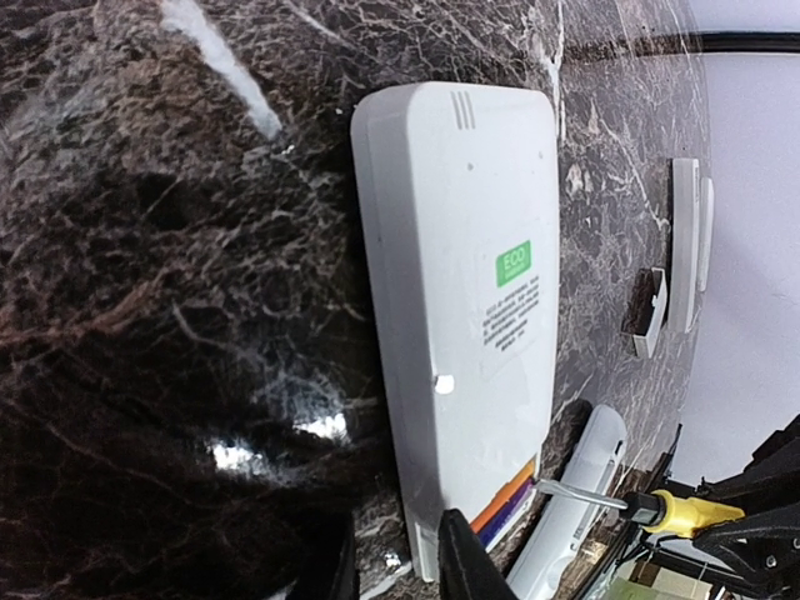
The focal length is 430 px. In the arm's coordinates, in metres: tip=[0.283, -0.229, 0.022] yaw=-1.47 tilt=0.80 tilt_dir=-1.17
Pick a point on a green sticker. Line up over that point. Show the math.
Green sticker: at (515, 261)
Going straight down, the gripper lands at: (371, 510)
Error right in the picture ~ 0.025 m
Error up in the picture ~ 0.062 m
Picture right, in the arm's axes = (cos(yaw), sin(yaw)) = (cos(-1.47), sin(-1.47)) = (0.101, -0.995)
Picture up, in the arm's axes = (-sin(yaw), cos(yaw)) = (0.995, 0.101)
Move = error right * picture right + error up * picture up = 0.025 * (0.101, -0.995) + 0.062 * (0.995, 0.101) = (0.064, -0.019) m
Target = tip + move = (0.283, -0.229) + (0.064, -0.019) = (0.347, -0.248) m
Length of the move = sqrt(0.064**2 + (-0.019)**2) = 0.067 m
Lined up before moving (within 0.02 m)? 0.067 >= 0.02, so no
